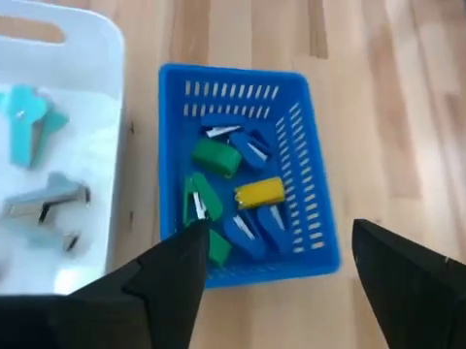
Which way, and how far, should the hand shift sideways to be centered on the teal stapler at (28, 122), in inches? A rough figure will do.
6 left
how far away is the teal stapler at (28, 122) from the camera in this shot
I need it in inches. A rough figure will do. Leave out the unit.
8
